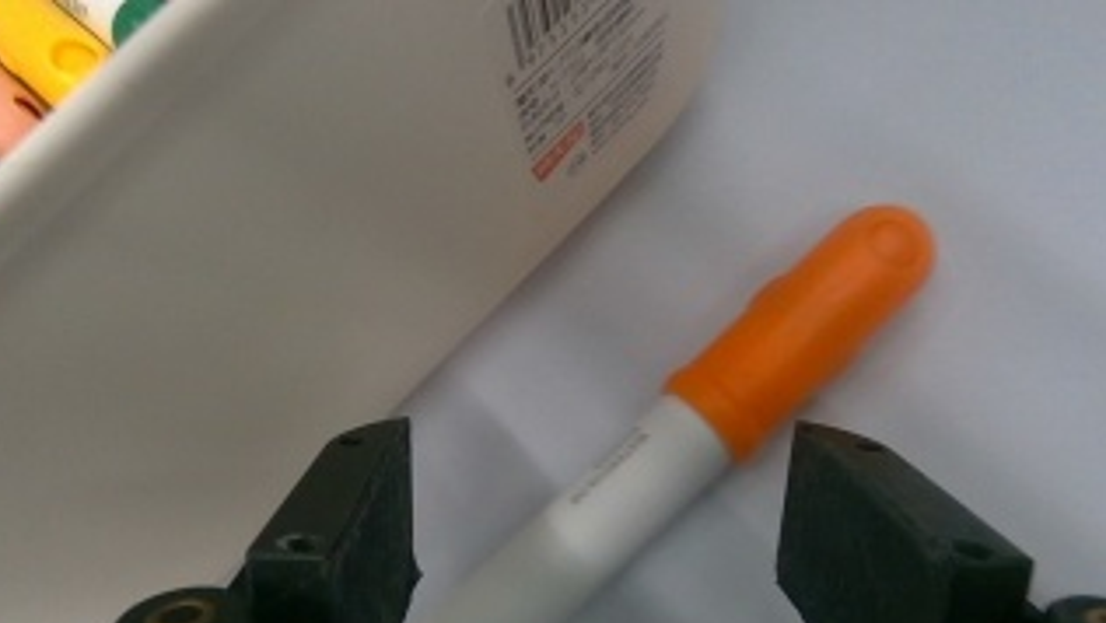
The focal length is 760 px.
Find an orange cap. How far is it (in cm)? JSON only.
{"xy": [810, 320], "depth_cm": 11.6}
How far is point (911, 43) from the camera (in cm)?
14.2
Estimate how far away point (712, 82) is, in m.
0.146
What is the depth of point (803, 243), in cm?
13.4
